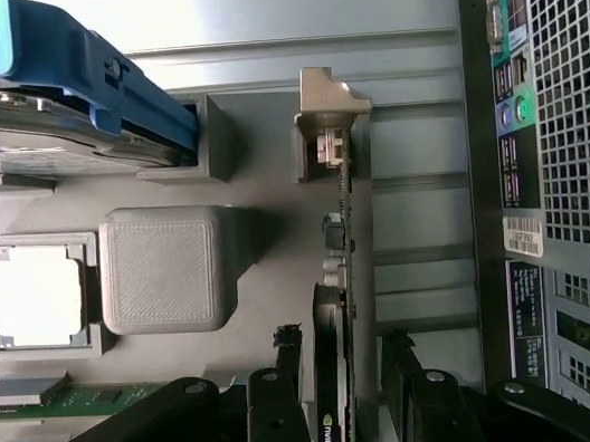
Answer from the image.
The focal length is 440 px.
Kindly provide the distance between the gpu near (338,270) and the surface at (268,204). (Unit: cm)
approx 8.8 centimetres

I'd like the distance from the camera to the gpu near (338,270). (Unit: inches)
Approximately 6.4 inches.

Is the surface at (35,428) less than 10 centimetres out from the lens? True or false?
false

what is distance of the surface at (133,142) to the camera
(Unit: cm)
The camera is 15.1 centimetres from the surface at (133,142).

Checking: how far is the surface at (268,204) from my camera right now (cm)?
Roughly 24.0 centimetres from the viewpoint.

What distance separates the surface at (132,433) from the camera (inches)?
The depth is 3.3 inches.

